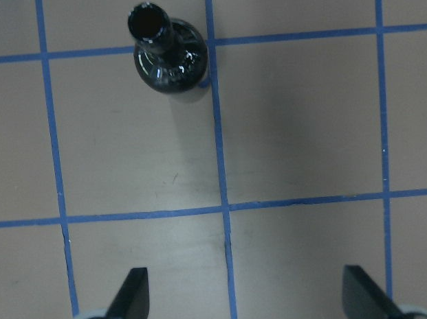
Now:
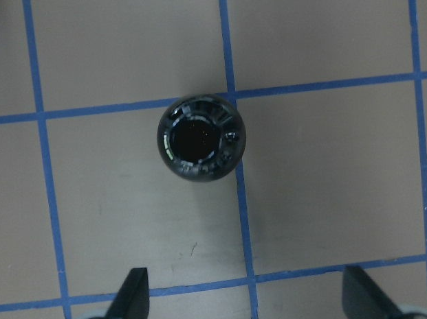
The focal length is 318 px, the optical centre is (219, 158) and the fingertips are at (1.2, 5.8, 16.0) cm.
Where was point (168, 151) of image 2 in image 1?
[143, 68]
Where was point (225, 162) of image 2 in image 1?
[188, 76]
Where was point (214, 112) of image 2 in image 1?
[183, 32]
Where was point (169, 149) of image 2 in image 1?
[144, 66]
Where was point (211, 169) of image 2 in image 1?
[178, 80]
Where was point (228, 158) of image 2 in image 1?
[190, 73]
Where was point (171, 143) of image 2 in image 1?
[145, 60]
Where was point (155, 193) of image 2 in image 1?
[142, 127]
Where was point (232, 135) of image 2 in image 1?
[195, 56]
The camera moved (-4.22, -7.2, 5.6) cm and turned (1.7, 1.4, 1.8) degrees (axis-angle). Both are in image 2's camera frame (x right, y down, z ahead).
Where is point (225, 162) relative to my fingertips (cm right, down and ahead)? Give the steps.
Match in image 1: (188, 76)
Lens distortion: small
Without the rotation = (188, 76) rotated by (-1.7, -1.4, -1.8) degrees = (178, 87)
Parallax in y = 87 − 162 = -75 px
Pixels from centre = 87 − 158 = -71 px
Depth = (focal length × move down − pixels from centre × move ahead) ÷ parallax = (318 × (-7.2) − (-71) × 5.6) ÷ (-75) = (-2289.6 − (-397.6)) ÷ (-75) = -1892 ÷ (-75) = 25.2 cm
Right of the camera = (x − centre x) × depth ÷ focal length = (225 − 219) × 25.2 ÷ 318 = 0.5 cm
Down from the camera = (y − centre y) × depth ÷ focal length = (162 − 158) × 25.2 ÷ 318 = 0.3 cm
Offset = (right, down, depth) − fingertips = (0.5, 0.3, 25.2) − (1.2, 5.8, 16.0) = (-0.7, -5.5, 9.2) cm
Between the fingers? no
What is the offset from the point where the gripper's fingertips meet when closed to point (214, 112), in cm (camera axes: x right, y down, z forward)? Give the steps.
Match in image 1: (183, 32)
Lens distortion: small
Without the rotation = (183, 32) rotated by (-1.7, -1.4, -1.8) degrees = (172, 44)
Parallax in y = 44 − 112 = -68 px
Pixels from centre = 44 − 158 = -114 px
Depth = (focal length × move down − pixels from centre × move ahead) ÷ parallax = (318 × (-7.2) − (-114) × 5.6) ÷ (-68) = (-2289.6 − (-638.4)) ÷ (-68) = -1651.2 ÷ (-68) = 24.3 cm
Right of the camera = (x − centre x) × depth ÷ focal length = (214 − 219) × 24.3 ÷ 318 = -0.4 cm
Down from the camera = (y − centre y) × depth ÷ focal length = (112 − 158) × 24.3 ÷ 318 = -3.5 cm
Offset = (right, down, depth) − fingertips = (-0.4, -3.5, 24.3) − (1.2, 5.8, 16.0) = (-1.6, -9.3, 8.3) cm
Between the fingers? no
